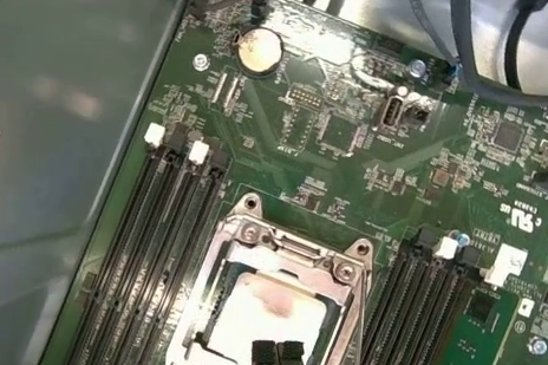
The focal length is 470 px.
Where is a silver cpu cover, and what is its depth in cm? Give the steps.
Location: (272, 285)
Endpoints: (194, 284), (348, 344)
Size in the image = √((348 - 194)² + (344 - 284)²) = 165 px
Real size ≈ 7.6 cm
Depth = focal length · real size / size in the image = 470 · 7.6 / 165 = 21.6 cm
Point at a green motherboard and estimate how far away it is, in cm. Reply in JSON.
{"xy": [359, 139], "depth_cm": 21.8}
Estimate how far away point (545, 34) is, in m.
0.231
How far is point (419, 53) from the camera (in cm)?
21.8
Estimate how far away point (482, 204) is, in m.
0.217
